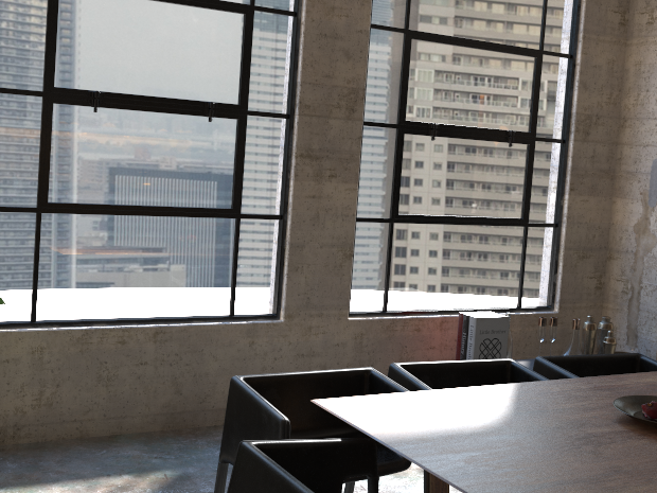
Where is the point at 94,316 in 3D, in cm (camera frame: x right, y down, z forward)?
(-131, 39, 541)

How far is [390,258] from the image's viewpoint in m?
6.26

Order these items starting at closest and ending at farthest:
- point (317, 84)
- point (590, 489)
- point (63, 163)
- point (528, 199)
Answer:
point (590, 489), point (63, 163), point (317, 84), point (528, 199)

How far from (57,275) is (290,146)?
156cm

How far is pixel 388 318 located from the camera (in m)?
6.24

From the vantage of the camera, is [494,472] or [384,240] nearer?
[494,472]

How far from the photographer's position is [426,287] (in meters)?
6.43

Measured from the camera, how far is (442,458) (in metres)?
3.05

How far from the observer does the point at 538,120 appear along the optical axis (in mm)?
6706

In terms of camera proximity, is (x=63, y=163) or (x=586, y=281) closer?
(x=63, y=163)

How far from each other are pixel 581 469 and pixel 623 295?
164 inches

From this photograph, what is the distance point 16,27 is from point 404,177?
257 cm

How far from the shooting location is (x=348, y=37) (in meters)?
5.83

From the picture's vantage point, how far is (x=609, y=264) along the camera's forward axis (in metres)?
7.07

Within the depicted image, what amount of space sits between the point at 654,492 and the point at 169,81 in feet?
11.9

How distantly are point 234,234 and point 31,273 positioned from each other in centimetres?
118

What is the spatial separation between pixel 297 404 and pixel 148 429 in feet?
5.71

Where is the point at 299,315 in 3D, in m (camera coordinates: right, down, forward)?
(-0.18, 0.43, 5.92)

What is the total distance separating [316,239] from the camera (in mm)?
5909

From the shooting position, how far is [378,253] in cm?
622

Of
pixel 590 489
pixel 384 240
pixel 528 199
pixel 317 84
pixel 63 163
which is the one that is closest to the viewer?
pixel 590 489

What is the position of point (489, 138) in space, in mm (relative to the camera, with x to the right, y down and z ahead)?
(1125, -757, 6508)

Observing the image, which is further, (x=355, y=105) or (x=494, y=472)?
(x=355, y=105)
